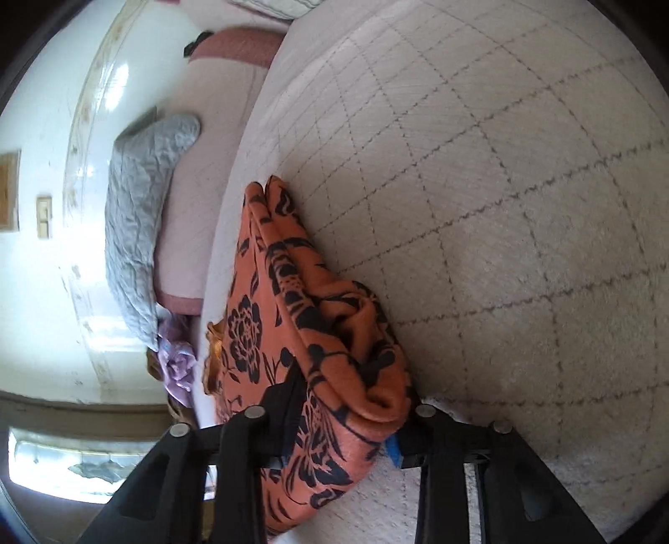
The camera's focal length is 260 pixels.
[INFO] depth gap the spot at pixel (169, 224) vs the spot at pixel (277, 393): 41.5 cm
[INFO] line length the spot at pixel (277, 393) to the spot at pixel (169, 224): 59.7 cm
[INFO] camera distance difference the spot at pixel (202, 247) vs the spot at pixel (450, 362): 48.3 cm
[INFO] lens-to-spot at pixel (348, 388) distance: 7.3 cm
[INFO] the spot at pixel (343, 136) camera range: 14.6 cm
